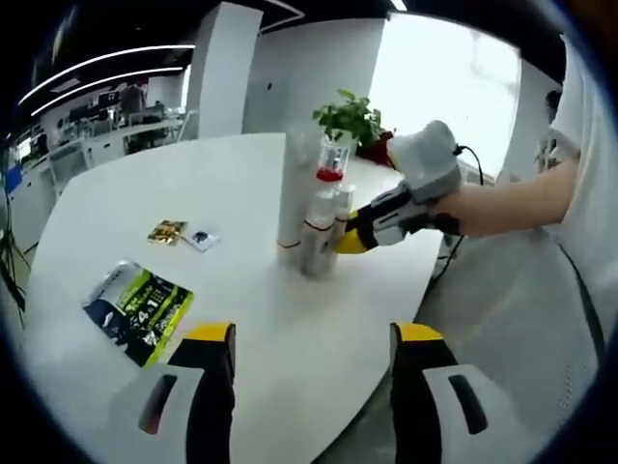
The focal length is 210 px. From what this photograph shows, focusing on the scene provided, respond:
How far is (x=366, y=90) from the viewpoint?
6.738 feet

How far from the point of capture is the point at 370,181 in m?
0.70

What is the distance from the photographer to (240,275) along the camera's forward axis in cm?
25.6

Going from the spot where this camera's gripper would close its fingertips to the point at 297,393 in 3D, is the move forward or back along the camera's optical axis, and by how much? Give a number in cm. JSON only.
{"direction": "forward", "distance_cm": 2.2}

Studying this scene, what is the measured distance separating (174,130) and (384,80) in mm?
3107

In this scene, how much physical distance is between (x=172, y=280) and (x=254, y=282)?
0.378ft

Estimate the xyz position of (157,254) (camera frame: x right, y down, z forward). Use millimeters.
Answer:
(-238, 35, 246)

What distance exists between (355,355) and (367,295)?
9.4cm

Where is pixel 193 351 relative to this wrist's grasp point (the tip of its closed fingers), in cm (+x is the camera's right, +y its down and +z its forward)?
(-5.1, 0.3, -5.6)

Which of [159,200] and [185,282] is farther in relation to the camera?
[159,200]

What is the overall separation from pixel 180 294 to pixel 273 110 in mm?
3394

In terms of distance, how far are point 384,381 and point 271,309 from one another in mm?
154

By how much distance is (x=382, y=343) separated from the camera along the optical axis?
0.673 ft

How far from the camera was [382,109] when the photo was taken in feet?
6.75

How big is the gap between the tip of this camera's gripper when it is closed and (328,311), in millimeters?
123

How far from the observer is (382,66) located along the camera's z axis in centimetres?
178.7

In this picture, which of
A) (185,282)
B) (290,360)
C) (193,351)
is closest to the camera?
(193,351)

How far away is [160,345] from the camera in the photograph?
0.14 m

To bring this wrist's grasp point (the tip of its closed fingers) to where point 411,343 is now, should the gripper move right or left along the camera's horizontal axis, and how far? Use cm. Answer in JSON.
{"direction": "right", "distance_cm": 5.1}

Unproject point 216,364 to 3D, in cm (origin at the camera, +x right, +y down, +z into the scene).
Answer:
(-3.9, 5.4, 6.3)

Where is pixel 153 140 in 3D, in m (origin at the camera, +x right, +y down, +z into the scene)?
(-2.447, -1.392, 2.168)

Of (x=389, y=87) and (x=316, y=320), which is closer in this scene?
(x=316, y=320)

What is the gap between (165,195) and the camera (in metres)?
0.39

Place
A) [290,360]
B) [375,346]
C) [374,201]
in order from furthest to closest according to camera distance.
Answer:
[374,201], [375,346], [290,360]

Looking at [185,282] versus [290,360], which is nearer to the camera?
[290,360]

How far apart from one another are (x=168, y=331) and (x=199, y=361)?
0.16m

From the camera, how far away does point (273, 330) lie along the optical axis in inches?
7.94
